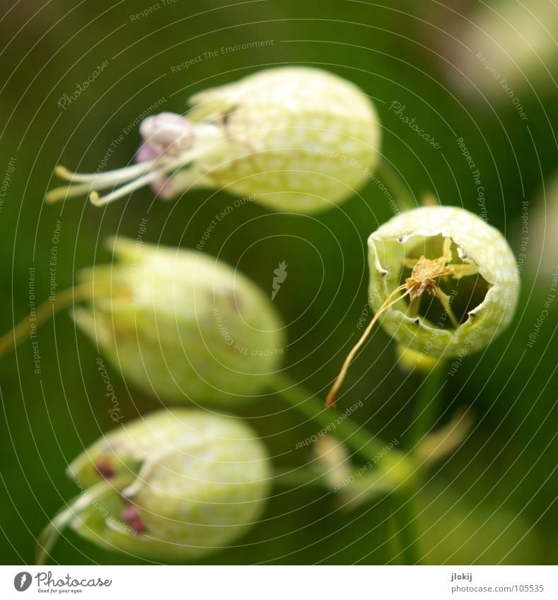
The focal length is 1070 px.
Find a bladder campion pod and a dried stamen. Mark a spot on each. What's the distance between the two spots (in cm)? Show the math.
Bladder campion pod: at (253, 143), depth ≈ 8.8 cm
Dried stamen: at (414, 292), depth ≈ 7.9 cm
Difference across the image ≈ 1.7 cm
Depth difference = 8.8 − 7.9 = 0.9 cm
Straight-line distance = √(difference across the image² + depth difference²) = √(1.7² + 0.9²) = 1.9 cm
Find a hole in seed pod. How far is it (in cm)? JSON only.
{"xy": [448, 284], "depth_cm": 8.0}
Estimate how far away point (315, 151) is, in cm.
9.0
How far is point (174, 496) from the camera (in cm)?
9.0
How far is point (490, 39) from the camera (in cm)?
10.9
